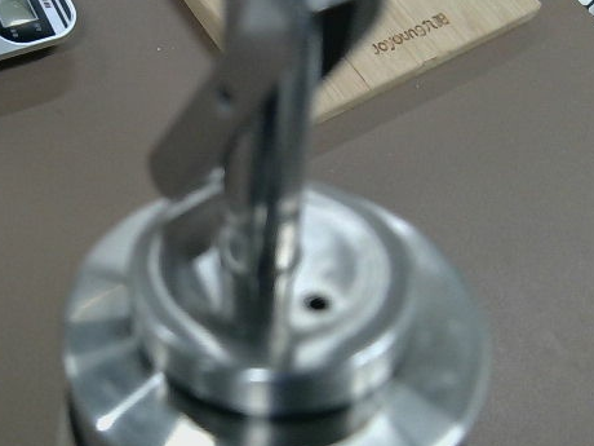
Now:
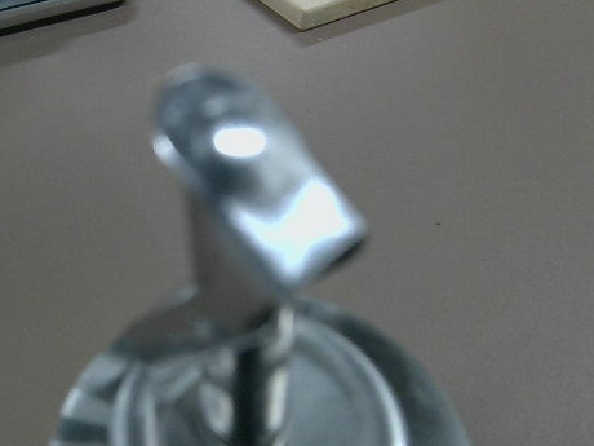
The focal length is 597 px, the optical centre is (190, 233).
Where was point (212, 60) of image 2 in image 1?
hidden
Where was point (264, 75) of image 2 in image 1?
hidden
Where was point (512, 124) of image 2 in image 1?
[498, 328]
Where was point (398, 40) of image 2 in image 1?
[391, 169]
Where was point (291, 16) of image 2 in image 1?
hidden
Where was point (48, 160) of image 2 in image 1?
out of view
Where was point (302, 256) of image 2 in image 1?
moved
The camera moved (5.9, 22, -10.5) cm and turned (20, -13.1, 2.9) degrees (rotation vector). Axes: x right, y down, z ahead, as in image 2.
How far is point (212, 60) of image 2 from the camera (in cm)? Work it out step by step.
Match in image 1: hidden, so can't triangulate
Depth ≈ 43.8 cm
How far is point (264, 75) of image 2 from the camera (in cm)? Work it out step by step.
Match in image 1: hidden, so can't triangulate
Depth ≈ 42.1 cm
